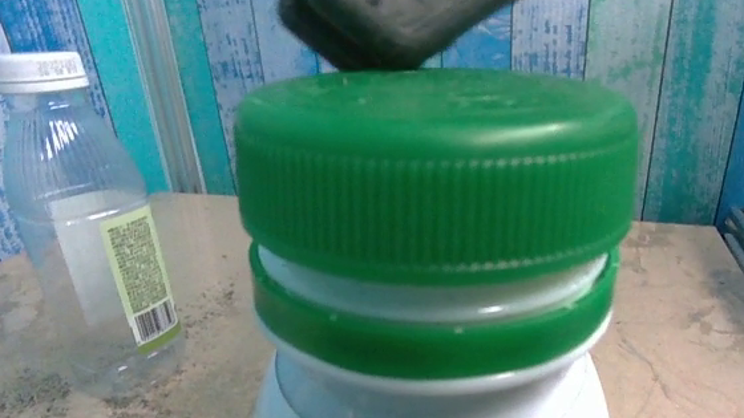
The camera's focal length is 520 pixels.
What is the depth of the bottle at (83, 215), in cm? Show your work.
Real size ≈ 19.9 cm
Endpoints: (27, 54), (144, 387)
Apparent size = √((144 - 27)² + (387 - 54)²) = 353 px
Distance = focal length × real size / apparent size = 520 × 19.9 / 353 = 29.3 cm
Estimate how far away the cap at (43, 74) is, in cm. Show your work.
Real size ≈ 1.9 cm
Endpoints: (43, 52), (44, 92)
Apparent size = √((44 - 43)² + (92 - 52)²) = 40 px
Distance = focal length × real size / apparent size = 520 × 1.9 / 40 = 24.7 cm
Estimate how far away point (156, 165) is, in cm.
72.7
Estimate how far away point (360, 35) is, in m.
0.063
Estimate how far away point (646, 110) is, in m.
0.572
